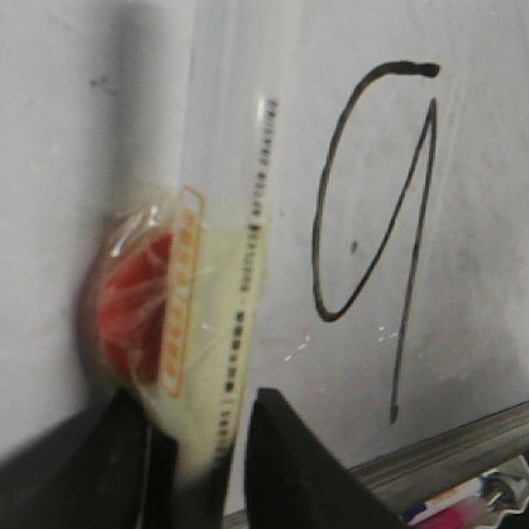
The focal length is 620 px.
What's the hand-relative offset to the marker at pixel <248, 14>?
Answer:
Right: 7 mm, up: 72 mm, back: 5 mm.
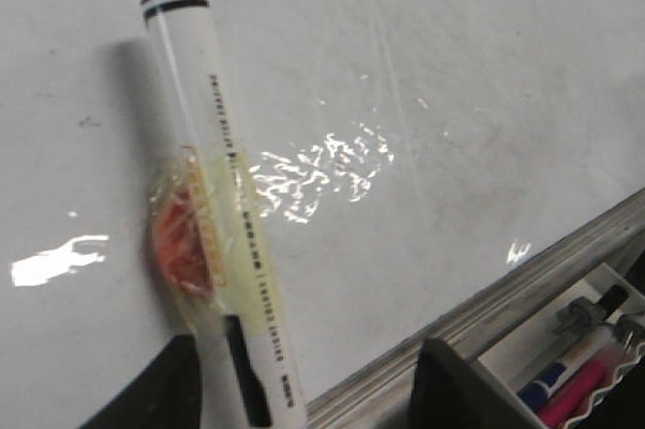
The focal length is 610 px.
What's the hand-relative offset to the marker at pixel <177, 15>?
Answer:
Left: 30 mm, up: 63 mm, forward: 53 mm.
